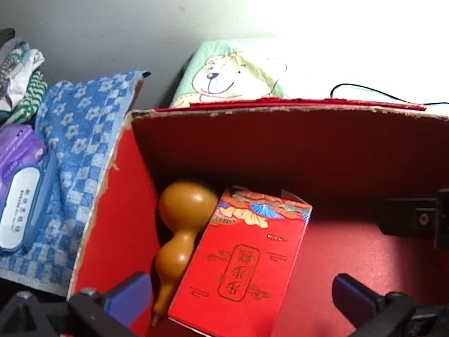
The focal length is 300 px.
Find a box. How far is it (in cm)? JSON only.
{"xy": [230, 292], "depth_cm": 21.7}
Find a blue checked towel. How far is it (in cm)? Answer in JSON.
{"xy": [78, 120], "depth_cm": 45.3}
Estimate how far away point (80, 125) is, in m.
0.442
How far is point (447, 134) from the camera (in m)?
0.199
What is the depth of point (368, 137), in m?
0.216
